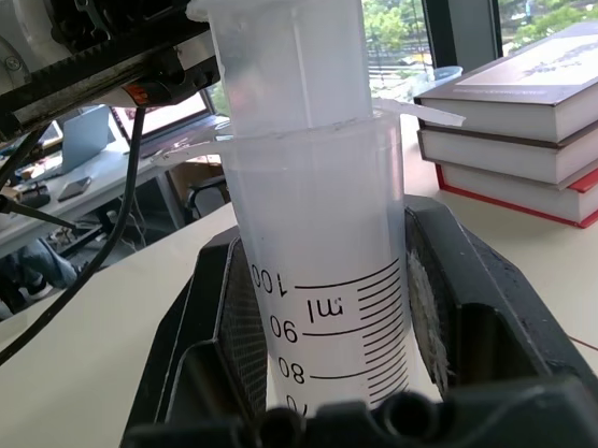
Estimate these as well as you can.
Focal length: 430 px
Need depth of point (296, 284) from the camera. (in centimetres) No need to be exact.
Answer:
8
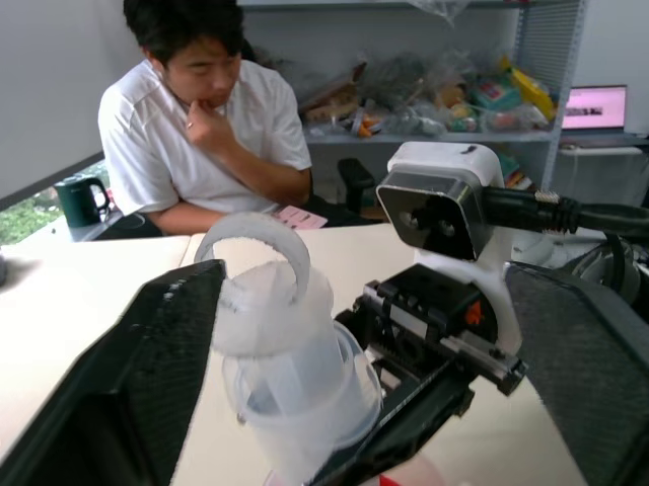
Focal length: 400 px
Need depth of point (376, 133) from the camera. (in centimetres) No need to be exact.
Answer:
143
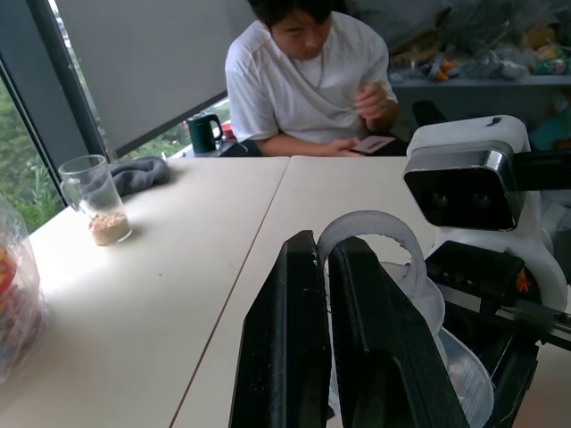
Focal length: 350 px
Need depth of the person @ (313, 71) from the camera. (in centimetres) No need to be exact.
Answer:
94
